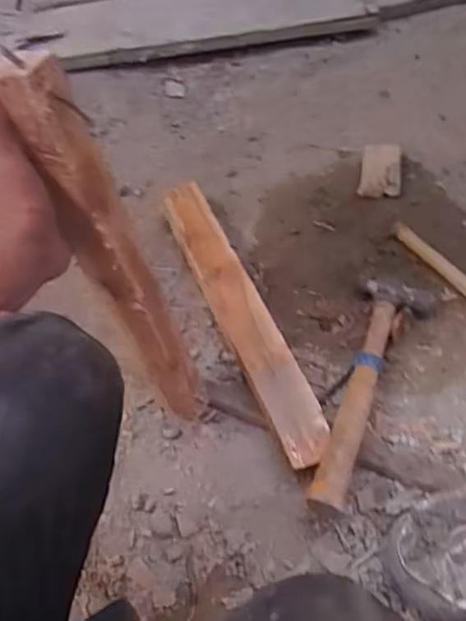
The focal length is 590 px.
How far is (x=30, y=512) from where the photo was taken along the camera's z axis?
1.130 feet

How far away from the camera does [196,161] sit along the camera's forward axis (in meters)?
0.940

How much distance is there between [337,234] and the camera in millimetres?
836

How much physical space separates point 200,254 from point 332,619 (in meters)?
0.604

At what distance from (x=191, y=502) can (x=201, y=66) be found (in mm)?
729

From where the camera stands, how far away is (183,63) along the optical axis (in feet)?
3.299

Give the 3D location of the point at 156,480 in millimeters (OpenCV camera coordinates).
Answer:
(-89, 199, 682)

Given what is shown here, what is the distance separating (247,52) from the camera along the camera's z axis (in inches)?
40.55

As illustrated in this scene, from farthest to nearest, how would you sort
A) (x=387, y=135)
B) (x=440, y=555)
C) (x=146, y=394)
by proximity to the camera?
(x=387, y=135)
(x=146, y=394)
(x=440, y=555)

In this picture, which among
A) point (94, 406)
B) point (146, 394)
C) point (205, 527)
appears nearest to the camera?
point (94, 406)

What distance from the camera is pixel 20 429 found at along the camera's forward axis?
1.136ft

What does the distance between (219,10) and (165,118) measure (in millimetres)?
288

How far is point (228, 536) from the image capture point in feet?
2.094

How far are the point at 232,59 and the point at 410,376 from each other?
645mm

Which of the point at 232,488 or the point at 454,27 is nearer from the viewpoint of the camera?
the point at 232,488

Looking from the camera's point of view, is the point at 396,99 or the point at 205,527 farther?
the point at 396,99

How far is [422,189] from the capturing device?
0.875 metres

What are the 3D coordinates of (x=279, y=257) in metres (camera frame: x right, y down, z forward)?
(0.065, -0.074, 0.825)

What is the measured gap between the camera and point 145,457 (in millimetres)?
701

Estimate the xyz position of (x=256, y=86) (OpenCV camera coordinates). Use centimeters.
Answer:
(3.9, -38.0, 100.2)

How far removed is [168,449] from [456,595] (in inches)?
13.62

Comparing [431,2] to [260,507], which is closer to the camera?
[260,507]

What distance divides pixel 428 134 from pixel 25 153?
27.51 inches
